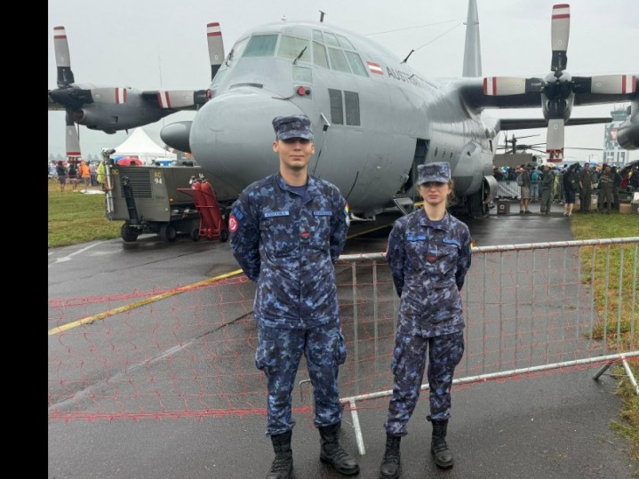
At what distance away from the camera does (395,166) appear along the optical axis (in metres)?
10.2

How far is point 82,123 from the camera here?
16324 mm

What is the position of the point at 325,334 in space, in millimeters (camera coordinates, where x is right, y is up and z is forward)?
(39, -582, 3102)

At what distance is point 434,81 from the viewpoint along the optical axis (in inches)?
576

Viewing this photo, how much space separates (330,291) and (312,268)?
0.19 meters

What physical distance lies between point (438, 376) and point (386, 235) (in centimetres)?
1033

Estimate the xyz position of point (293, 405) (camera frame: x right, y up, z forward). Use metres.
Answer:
(-0.20, -1.30, 3.97)

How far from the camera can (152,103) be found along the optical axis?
17.4m

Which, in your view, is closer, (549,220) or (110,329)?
(110,329)

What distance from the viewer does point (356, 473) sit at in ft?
10.0

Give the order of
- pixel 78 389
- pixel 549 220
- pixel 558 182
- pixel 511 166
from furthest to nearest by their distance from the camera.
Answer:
pixel 511 166, pixel 558 182, pixel 549 220, pixel 78 389

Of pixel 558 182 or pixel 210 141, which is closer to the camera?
pixel 210 141

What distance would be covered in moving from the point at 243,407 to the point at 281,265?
4.93ft

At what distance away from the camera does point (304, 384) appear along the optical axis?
4.32 m

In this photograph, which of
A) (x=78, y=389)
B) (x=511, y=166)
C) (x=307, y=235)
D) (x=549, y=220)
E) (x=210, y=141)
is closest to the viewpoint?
(x=307, y=235)

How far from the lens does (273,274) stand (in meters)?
3.07

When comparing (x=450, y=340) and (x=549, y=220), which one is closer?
(x=450, y=340)

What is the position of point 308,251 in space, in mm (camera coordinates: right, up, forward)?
(-64, -76, 3094)

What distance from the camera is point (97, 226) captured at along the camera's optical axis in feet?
53.5

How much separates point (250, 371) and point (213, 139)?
3.85 meters

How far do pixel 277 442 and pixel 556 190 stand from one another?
25.4 metres

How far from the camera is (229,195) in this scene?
14.0 meters

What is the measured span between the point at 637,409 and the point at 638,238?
1.50 metres
